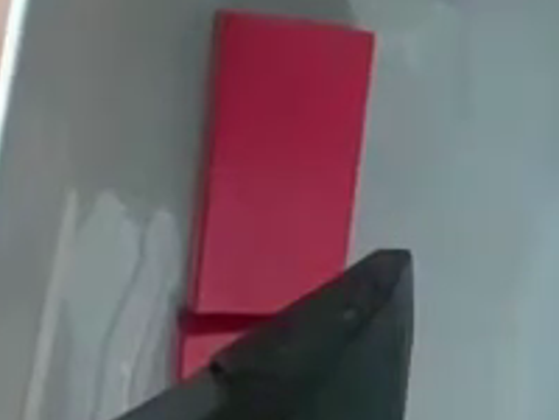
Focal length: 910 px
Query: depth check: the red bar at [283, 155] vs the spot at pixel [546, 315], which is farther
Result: The spot at pixel [546, 315]
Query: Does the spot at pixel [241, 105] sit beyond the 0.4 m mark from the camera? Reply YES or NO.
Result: NO
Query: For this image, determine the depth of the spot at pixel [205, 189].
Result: 0.195 m
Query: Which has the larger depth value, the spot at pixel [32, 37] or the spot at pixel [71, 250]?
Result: The spot at pixel [71, 250]
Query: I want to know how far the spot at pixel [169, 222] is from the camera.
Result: 0.210 m
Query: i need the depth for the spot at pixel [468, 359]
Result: 0.230 m
